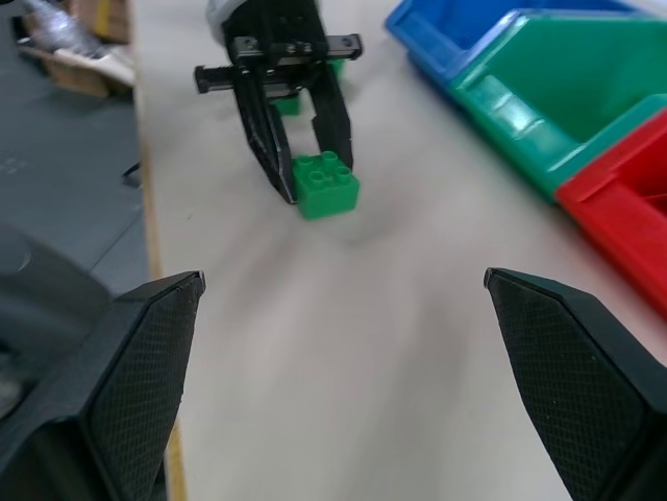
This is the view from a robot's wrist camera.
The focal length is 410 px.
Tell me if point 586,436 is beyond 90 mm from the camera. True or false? False.
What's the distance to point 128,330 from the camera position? Approximately 65 mm.
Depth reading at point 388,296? Somewhere near 195 mm.
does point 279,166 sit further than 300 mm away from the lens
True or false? False.
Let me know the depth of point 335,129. The camera is 239 mm from point 335,129.
